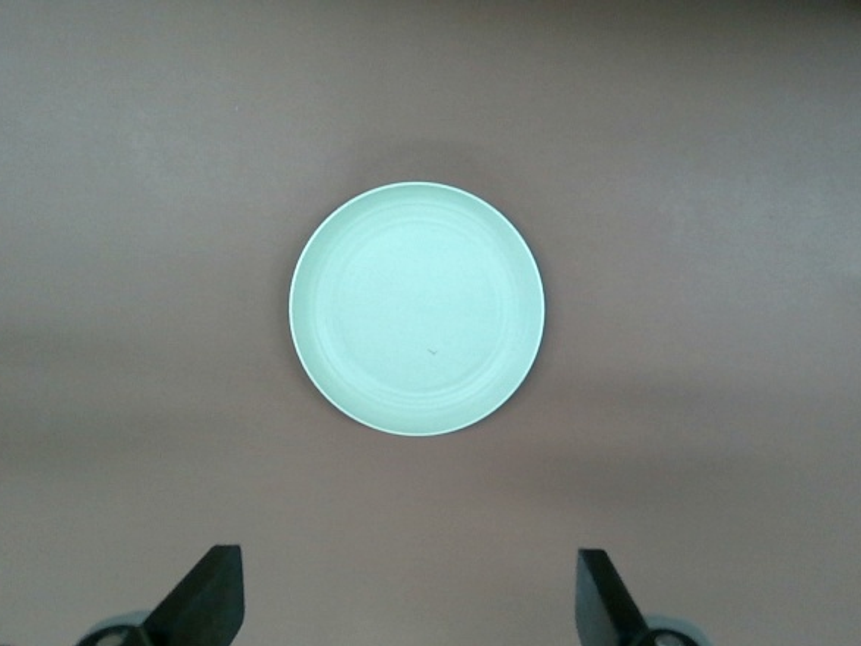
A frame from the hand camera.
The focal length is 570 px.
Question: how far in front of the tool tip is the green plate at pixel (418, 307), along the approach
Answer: 35.8 centimeters

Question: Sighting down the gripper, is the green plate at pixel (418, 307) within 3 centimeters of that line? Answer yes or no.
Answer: No

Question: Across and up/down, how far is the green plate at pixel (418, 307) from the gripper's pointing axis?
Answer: 1.6 centimeters to the left; 6.1 centimeters up

